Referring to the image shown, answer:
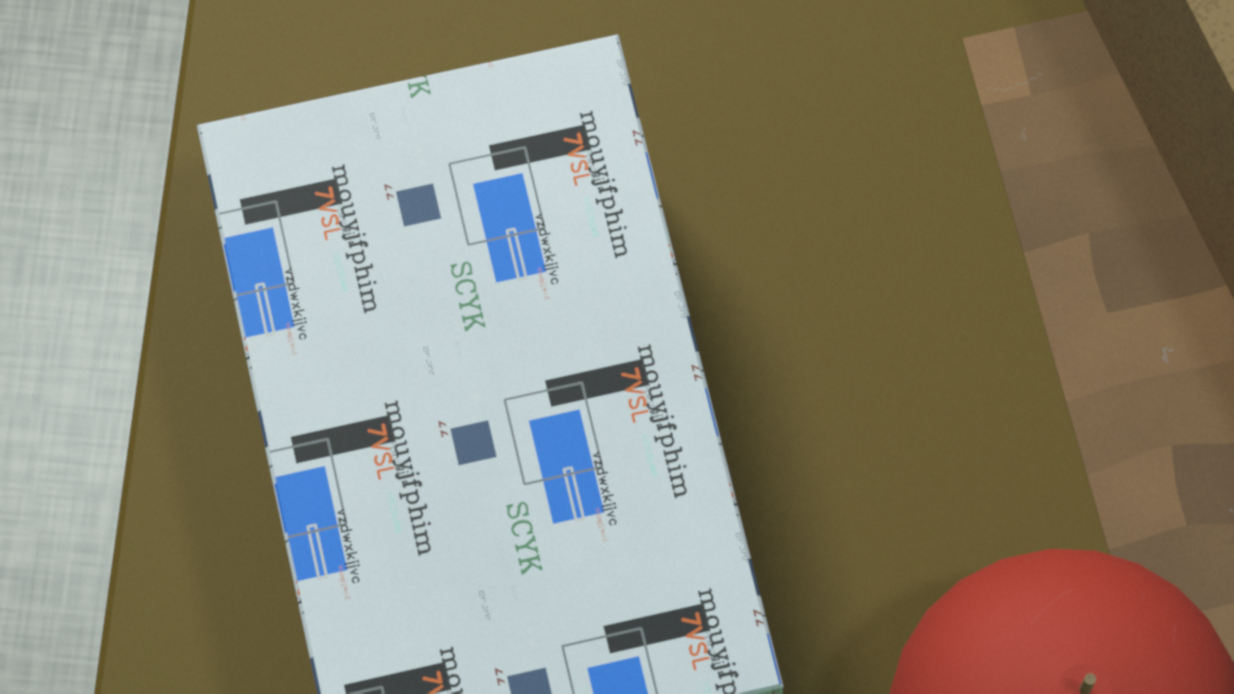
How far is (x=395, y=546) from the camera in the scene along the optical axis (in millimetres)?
832

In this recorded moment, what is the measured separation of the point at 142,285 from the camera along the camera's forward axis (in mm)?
1929

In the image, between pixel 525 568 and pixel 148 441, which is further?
pixel 148 441

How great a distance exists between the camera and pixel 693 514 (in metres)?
0.835

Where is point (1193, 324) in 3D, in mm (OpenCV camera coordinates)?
(142, -6, 919)

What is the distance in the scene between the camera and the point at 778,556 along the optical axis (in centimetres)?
90.1

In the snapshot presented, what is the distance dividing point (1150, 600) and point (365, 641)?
174mm

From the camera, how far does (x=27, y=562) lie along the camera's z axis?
1.882 m

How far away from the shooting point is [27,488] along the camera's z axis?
1894 mm

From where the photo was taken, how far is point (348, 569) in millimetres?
831

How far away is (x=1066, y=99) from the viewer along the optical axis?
3.076 ft

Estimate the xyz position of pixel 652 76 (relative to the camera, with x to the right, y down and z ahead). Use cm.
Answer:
(0.9, -6.8, 94.0)

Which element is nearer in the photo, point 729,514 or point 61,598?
point 729,514

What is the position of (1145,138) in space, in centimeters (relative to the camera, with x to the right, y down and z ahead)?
(13.2, -5.2, 93.4)

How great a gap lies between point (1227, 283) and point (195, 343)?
25.4 cm

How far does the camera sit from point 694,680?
0.823 meters

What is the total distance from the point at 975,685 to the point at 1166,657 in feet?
0.140

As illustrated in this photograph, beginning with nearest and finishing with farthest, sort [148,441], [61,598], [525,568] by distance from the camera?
[525,568] < [148,441] < [61,598]

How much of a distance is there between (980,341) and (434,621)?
170 mm

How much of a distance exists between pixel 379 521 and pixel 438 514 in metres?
0.013

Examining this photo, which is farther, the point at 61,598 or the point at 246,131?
the point at 61,598

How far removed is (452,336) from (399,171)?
42mm

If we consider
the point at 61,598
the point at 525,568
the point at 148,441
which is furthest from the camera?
the point at 61,598
